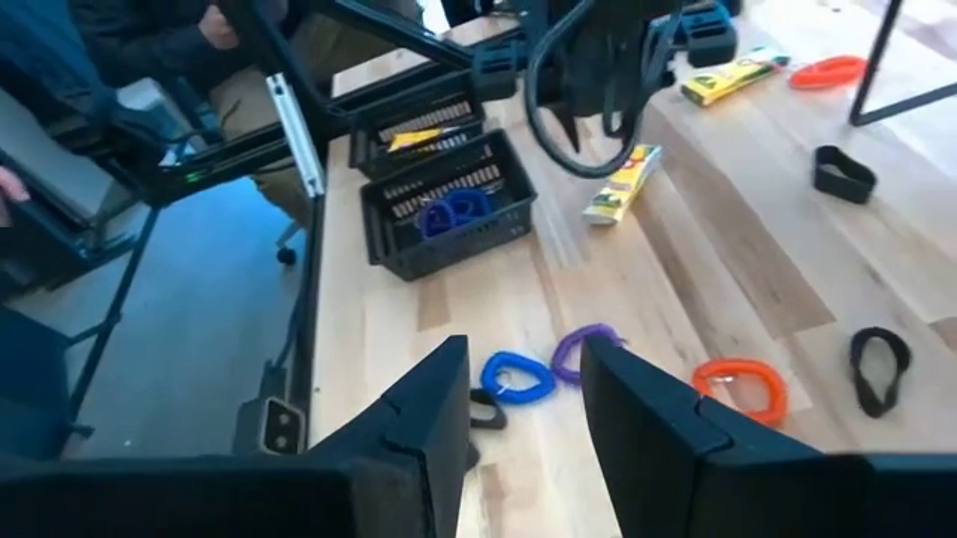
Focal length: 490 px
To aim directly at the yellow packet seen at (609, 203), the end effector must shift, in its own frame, down.
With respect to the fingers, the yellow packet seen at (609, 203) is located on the right.
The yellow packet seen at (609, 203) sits 418mm from the camera.
